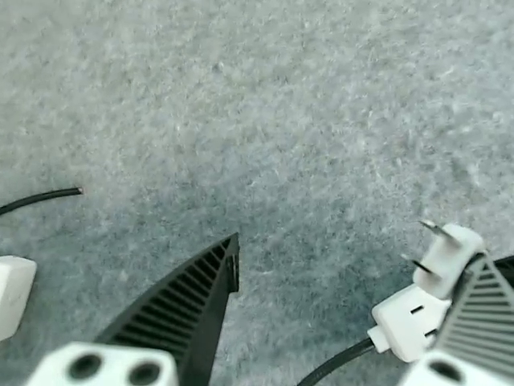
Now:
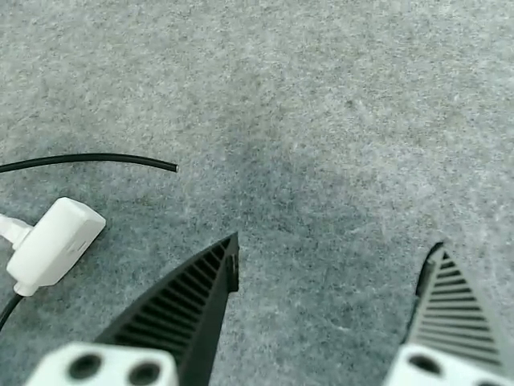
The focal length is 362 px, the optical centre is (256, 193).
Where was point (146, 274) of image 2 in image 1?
[88, 294]
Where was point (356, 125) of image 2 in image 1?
[227, 86]
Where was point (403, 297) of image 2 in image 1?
[311, 225]
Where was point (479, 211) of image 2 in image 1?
[355, 123]
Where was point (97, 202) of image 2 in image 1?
[23, 248]
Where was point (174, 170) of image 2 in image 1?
[80, 192]
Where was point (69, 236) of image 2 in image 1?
[2, 290]
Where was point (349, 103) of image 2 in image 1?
[215, 67]
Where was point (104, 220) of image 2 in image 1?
[33, 263]
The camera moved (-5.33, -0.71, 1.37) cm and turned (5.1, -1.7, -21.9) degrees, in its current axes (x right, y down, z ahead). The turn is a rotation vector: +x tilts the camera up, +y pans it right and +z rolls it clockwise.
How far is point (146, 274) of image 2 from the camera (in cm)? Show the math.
Same point in image 1: (88, 294)
Lens distortion: small
Corrected for the turn = (88, 294) rotated by (-5.1, 1.7, 21.9) degrees = (66, 258)
Parallax in x = 66 - 146 = -80 px
Pixels from centre = 66 - 256 = -190 px
Depth = (focal length · move right - pixels from centre · move ahead) / parallax = (362 · (-5.33) - (-190) · 1.37) / (-80) = (-1929.46 - (-260.3)) / (-80) = -1669.16 / (-80) = 20.9 cm
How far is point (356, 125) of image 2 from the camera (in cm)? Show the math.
Same point in image 1: (227, 86)
Lens distortion: small
Corrected for the turn = (227, 86) rotated by (-5.1, 1.7, 21.9) degrees = (273, 119)
Parallax in x = 273 - 356 = -83 px
Pixels from centre = 273 - 256 = 17 px
Depth = (focal length · move right - pixels from centre · move ahead) / parallax = (362 · (-5.33) - 17 · 1.37) / (-83) = (-1929.46 - 23.29) / (-83) = -1952.75 / (-83) = 23.5 cm
